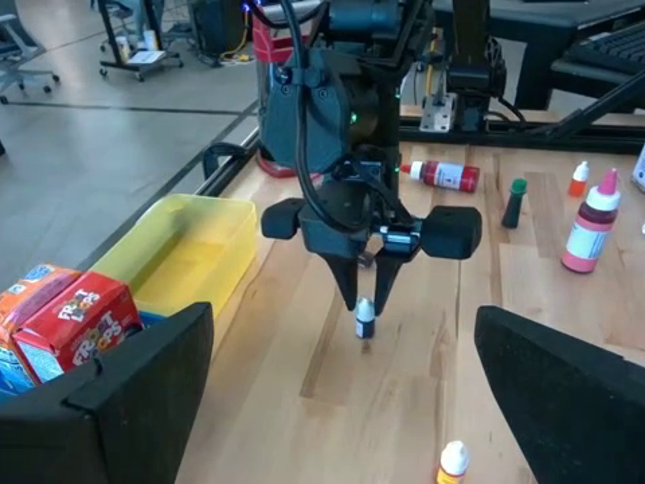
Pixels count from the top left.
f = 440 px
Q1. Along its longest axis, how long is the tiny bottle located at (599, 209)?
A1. 100 millimetres.

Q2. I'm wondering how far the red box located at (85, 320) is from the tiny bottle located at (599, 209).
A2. 437 millimetres.

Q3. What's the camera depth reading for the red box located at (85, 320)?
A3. 304 millimetres.

